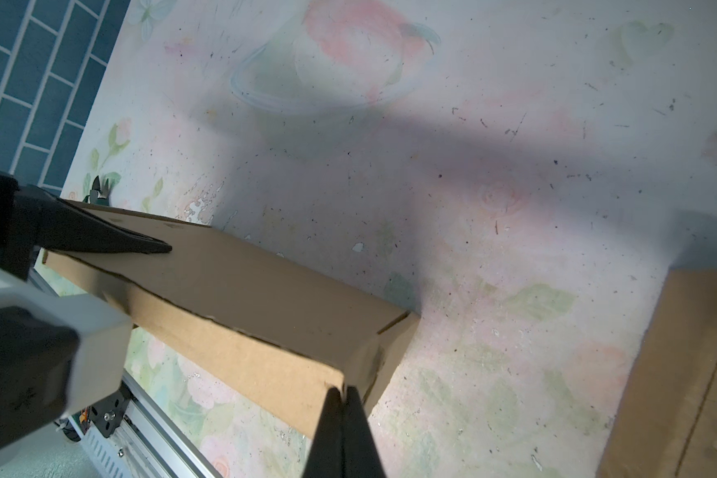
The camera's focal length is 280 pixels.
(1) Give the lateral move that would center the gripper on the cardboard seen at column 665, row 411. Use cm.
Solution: 20.8 centimeters right
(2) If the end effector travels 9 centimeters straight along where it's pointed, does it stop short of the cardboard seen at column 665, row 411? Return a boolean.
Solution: false
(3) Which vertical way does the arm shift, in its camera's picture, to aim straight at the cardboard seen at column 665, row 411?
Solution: down
